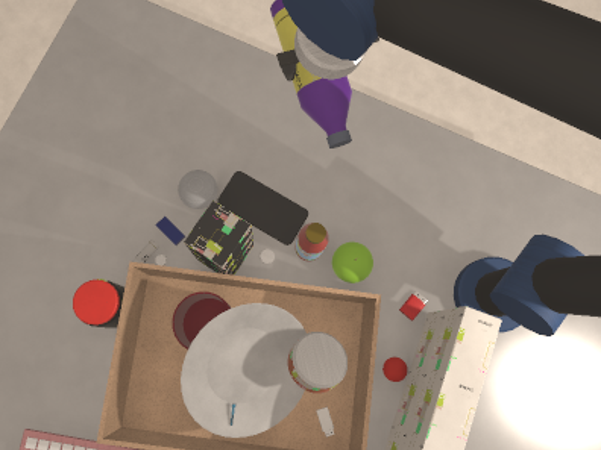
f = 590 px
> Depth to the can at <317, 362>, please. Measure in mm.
About 862 millimetres
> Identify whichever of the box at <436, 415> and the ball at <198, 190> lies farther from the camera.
The ball
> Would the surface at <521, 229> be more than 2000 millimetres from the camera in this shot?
No
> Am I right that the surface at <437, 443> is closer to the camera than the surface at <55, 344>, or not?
Yes
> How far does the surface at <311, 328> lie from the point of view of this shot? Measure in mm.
About 995 millimetres
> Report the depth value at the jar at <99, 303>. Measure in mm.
About 863 millimetres
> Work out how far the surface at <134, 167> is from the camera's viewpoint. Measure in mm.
About 1032 millimetres
